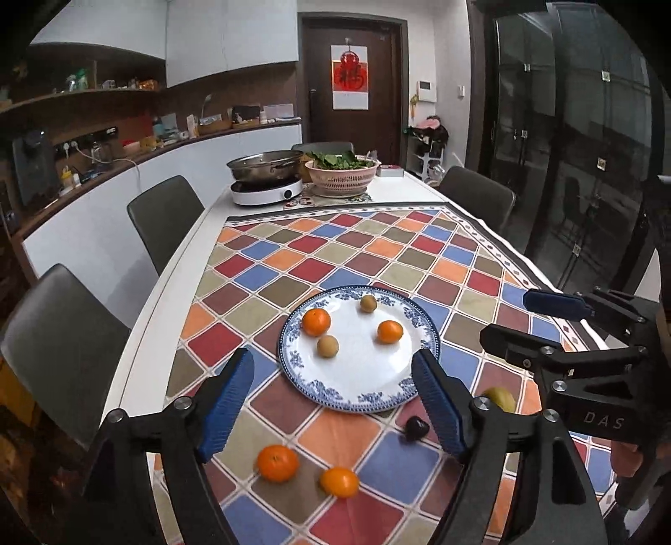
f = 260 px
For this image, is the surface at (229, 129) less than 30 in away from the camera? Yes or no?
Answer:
No.
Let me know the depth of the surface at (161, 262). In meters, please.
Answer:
Approximately 0.701 m.
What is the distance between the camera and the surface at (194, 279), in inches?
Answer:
Approximately 18.8 in.
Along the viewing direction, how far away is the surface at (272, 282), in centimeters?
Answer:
Approximately 46.3 cm.
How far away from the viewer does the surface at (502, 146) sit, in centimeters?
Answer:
Approximately 135.9 cm.
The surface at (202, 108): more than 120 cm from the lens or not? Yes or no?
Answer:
Yes.
